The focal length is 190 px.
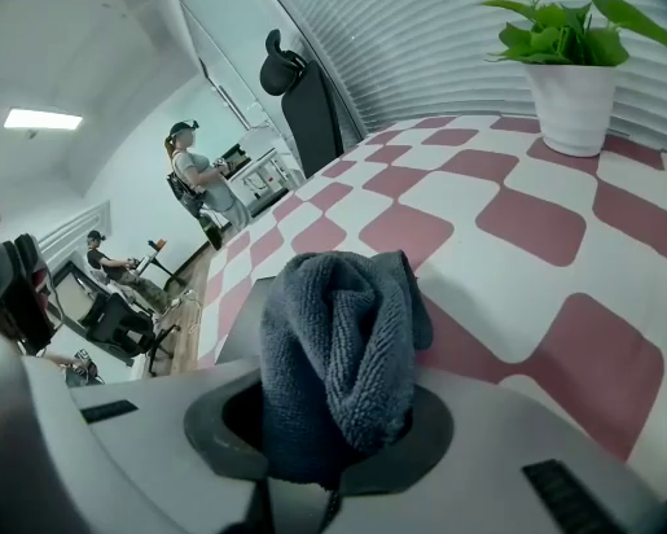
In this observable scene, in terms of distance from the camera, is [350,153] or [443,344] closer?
[443,344]

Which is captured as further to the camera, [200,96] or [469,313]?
[200,96]

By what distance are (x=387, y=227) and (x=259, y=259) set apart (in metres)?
0.195

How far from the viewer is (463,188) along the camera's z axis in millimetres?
175

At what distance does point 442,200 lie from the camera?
7.08 inches

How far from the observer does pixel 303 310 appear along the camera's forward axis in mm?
65

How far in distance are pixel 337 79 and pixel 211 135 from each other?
10.404 ft

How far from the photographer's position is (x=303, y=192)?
1.292ft

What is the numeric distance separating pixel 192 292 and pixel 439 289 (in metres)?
3.090

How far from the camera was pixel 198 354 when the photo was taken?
0.208m

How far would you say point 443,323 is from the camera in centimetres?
11.4

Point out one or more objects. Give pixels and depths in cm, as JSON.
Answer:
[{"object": "bunched cloth", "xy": [337, 336], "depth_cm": 6.6}]

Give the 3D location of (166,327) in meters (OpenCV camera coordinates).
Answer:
(-2.284, 0.882, 2.126)

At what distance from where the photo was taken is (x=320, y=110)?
0.481 meters

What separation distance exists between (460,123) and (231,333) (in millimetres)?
479

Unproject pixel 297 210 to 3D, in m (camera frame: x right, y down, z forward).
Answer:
(-0.066, -0.103, 0.342)

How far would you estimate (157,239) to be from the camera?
275.8 cm

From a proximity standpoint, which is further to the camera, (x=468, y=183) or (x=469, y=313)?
(x=468, y=183)
